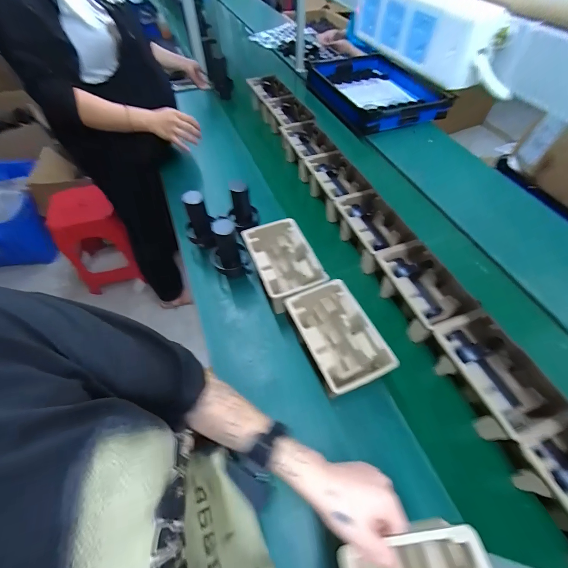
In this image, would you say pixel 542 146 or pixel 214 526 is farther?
pixel 542 146

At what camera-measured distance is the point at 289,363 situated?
65.9 centimetres

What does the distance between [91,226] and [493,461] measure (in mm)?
1735

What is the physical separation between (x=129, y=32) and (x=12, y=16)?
318 mm

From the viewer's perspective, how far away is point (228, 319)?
0.718 metres

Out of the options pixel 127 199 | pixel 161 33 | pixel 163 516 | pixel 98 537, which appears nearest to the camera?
pixel 98 537

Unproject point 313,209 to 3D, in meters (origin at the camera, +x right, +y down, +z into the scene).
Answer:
(0.112, -0.279, 1.068)

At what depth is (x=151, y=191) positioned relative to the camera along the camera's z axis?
1047 millimetres

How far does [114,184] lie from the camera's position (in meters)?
1.020

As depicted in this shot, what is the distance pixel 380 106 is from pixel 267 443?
5.162 feet

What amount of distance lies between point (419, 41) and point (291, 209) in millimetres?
957

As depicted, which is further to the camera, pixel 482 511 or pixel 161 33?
pixel 161 33

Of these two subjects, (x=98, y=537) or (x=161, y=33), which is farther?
(x=161, y=33)

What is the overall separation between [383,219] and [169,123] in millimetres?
667

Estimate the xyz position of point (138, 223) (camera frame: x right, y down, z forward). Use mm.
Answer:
(-637, -265, 1250)

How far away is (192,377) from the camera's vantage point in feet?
1.219

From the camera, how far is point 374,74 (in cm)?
162.7

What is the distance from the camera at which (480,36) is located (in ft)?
0.729

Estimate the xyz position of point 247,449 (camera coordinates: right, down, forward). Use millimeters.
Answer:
(-45, 204, 351)

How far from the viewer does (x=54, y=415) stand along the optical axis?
170mm

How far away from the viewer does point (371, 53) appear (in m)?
1.576

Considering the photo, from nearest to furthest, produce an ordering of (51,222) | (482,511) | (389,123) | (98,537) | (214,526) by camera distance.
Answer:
1. (98,537)
2. (214,526)
3. (482,511)
4. (389,123)
5. (51,222)

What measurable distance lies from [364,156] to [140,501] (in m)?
1.332
